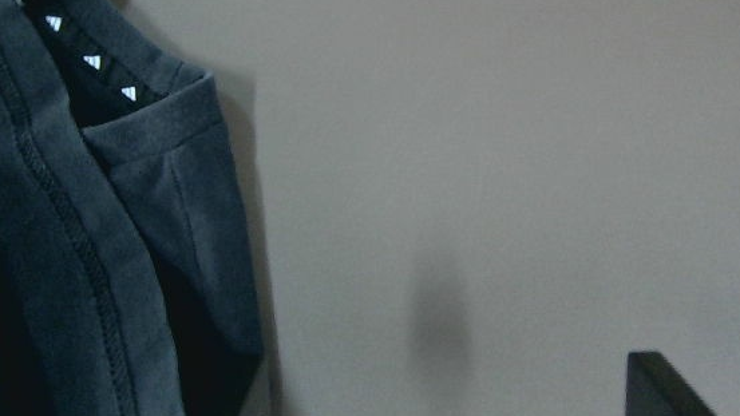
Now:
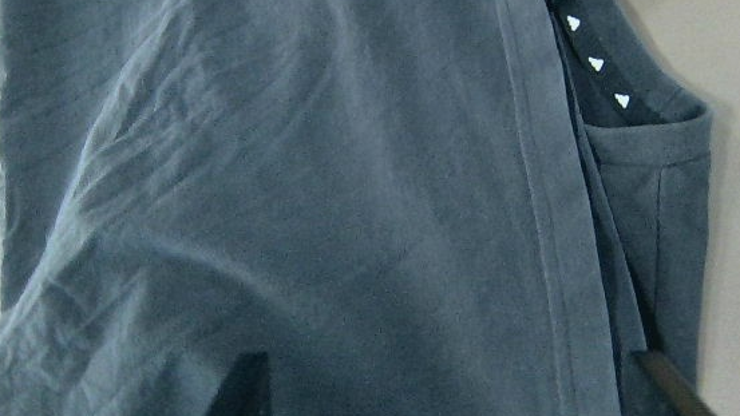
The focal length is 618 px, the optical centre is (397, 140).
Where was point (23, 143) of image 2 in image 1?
out of view
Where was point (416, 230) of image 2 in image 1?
out of view
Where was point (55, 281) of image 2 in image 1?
out of view
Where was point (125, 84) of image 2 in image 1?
out of view
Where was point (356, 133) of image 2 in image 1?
out of view
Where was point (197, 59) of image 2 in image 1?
out of view
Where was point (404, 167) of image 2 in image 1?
out of view
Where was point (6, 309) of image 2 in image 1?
out of view
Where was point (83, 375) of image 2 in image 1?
out of view
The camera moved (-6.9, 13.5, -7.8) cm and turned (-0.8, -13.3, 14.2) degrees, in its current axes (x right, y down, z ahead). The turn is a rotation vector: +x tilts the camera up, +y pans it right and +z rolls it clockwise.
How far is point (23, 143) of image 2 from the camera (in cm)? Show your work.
In image 1: out of view, so can't triangulate
Depth by eye ~ 38.9 cm
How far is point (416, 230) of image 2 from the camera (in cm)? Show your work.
In image 1: out of view, so can't triangulate
Depth by eye ~ 27.2 cm
